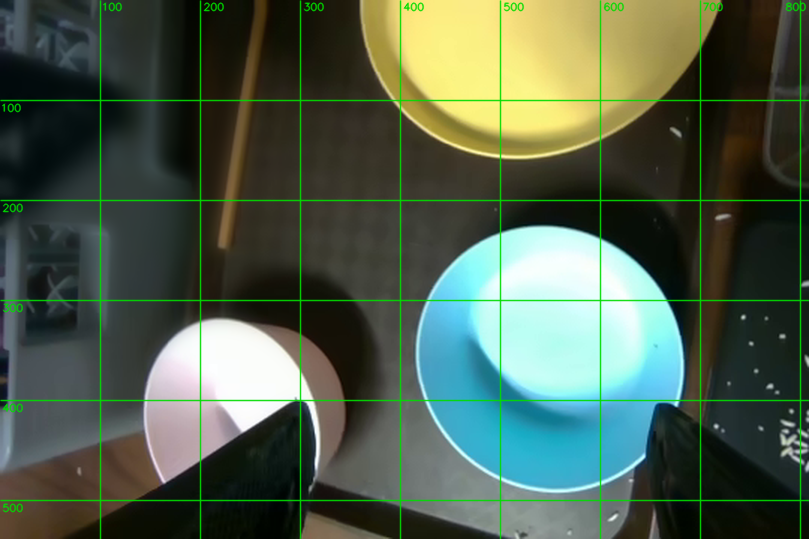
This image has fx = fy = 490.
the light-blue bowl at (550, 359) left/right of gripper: right
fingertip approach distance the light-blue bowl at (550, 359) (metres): 0.146
